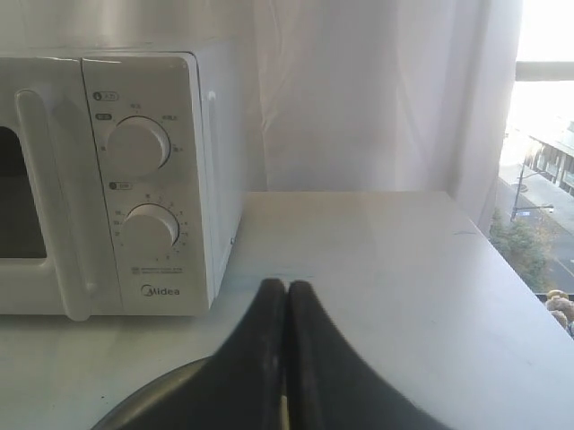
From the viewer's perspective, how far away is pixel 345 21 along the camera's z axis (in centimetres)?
70.3

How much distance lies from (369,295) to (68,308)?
291 mm

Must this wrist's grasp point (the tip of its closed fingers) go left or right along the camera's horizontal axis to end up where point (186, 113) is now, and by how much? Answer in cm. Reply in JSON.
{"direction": "left", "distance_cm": 7.5}

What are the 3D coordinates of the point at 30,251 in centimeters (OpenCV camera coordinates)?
(-23.4, 5.0, 40.9)

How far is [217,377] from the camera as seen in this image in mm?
72

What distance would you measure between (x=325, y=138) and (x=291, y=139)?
0.06m

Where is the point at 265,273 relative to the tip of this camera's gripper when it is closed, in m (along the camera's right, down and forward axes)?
(-0.023, 0.059, 0.401)

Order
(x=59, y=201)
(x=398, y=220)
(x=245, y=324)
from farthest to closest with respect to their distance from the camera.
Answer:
1. (x=398, y=220)
2. (x=59, y=201)
3. (x=245, y=324)

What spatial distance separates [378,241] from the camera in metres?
0.60

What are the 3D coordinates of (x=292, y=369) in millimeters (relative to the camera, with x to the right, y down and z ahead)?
(1, 35, 90)

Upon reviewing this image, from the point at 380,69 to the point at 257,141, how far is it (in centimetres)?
24.1

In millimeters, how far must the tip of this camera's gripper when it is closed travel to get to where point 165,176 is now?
260

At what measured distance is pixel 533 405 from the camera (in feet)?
1.09

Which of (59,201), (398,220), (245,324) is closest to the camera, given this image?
(245,324)

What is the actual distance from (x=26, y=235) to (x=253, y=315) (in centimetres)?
38.1

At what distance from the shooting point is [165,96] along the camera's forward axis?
0.33m

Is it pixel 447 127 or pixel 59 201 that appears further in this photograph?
pixel 447 127

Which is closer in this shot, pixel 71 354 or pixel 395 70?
pixel 71 354

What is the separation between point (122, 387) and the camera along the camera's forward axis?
358 millimetres

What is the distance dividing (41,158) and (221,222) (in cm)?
18.8

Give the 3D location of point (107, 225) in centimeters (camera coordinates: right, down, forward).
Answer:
(-15.1, 2.4, 37.6)

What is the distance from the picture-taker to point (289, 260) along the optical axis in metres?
0.55

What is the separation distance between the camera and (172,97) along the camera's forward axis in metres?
0.33

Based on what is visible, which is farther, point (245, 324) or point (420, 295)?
point (420, 295)

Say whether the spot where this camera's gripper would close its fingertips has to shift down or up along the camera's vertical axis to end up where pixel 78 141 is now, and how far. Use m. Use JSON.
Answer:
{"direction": "up", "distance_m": 0.075}

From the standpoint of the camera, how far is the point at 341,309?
1.483 feet

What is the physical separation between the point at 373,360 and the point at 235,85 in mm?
350
